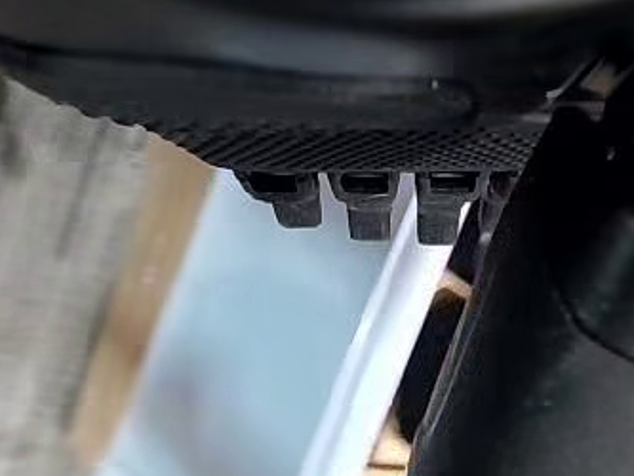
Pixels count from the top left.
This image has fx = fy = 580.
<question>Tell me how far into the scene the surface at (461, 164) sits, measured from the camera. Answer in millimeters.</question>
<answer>102 millimeters.</answer>
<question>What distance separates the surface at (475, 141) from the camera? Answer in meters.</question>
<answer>0.084 meters.</answer>
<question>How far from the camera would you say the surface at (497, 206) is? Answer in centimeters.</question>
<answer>15.1 centimeters.</answer>
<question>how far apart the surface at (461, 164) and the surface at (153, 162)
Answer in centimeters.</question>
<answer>62.8 centimeters.</answer>
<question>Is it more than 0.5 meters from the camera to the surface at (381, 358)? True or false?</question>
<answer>False.</answer>
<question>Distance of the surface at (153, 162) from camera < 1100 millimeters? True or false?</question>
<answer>True.</answer>
